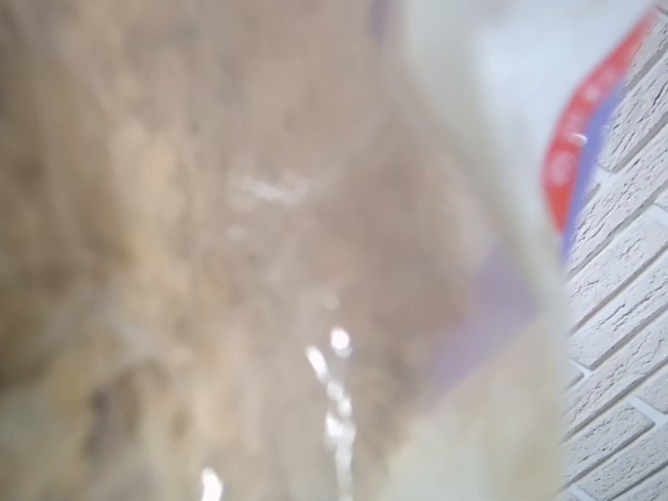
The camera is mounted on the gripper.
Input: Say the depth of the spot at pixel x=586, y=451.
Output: Approximately 0.716 m.
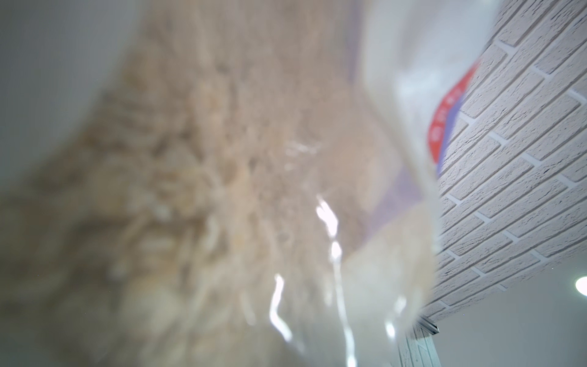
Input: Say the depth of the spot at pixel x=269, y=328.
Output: Approximately 0.069 m.
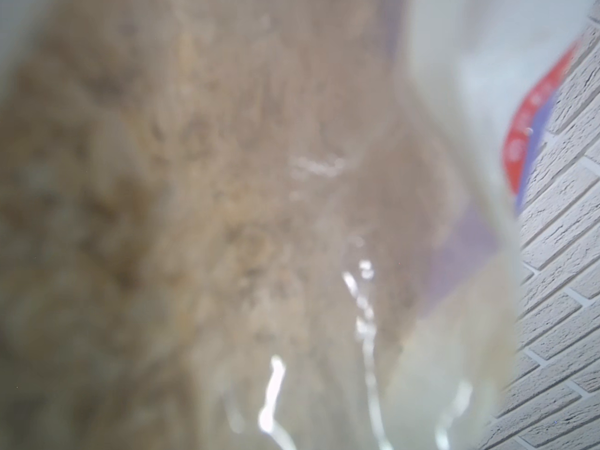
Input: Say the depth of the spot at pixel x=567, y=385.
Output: Approximately 0.614 m.
